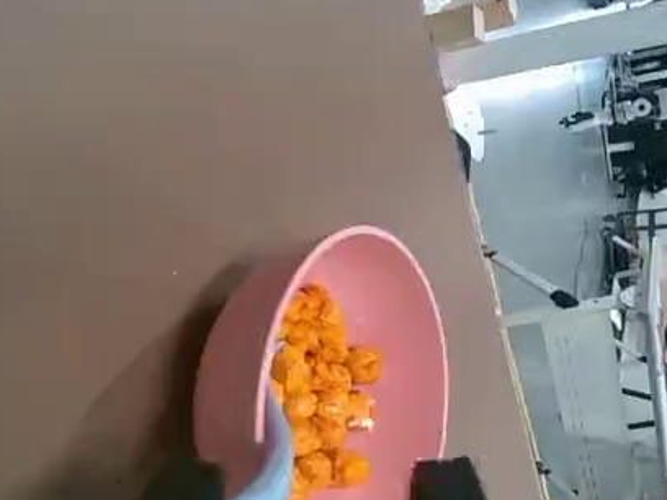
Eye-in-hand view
> How much distance separates the camera from pixel (512, 185)? Reply in plain English.
Maybe 331.6 centimetres.
> Estimate the camera's range to pixel (172, 370). Reply in plain English.
22.7 centimetres from the camera.
> Checking: how far is pixel (651, 486) from my camera right now? Reply in plain English.
The camera is 257.9 centimetres from pixel (651, 486).
